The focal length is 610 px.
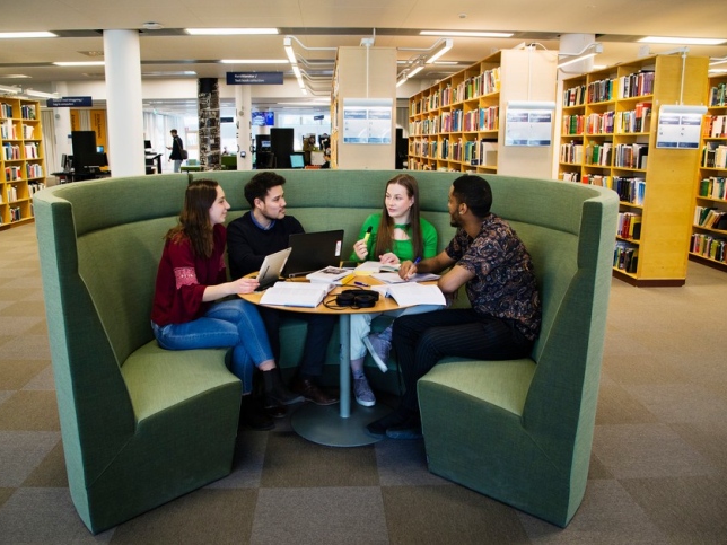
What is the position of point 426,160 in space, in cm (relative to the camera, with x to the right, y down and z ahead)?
(116, -208, 1139)

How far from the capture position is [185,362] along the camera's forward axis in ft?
8.85

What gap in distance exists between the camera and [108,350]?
2158 millimetres

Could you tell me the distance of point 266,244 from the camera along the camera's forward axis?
3.51 metres

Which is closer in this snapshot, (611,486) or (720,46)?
(611,486)

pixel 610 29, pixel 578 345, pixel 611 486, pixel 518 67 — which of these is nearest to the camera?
pixel 578 345

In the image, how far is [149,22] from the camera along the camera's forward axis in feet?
25.9

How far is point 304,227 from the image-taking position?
3.94 m

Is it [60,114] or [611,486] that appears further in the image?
[60,114]

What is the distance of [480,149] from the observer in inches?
298

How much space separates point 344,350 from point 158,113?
26.8 metres

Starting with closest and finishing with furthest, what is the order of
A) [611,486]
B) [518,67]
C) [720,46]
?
[611,486], [518,67], [720,46]

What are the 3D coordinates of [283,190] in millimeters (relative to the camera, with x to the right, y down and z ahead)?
(-514, -531, 3912)

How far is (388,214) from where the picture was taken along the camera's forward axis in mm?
3589

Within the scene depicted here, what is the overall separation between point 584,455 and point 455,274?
35.6 inches

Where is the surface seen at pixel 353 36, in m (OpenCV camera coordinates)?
(-0.15, -3.65, 9.43)

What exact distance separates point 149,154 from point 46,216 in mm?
16192

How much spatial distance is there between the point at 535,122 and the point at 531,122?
1.8 inches

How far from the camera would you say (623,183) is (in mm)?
6763

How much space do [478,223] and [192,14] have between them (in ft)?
20.3

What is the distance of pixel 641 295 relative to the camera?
6.02 meters

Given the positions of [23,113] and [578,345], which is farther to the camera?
[23,113]

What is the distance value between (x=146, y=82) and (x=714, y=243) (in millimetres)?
14710
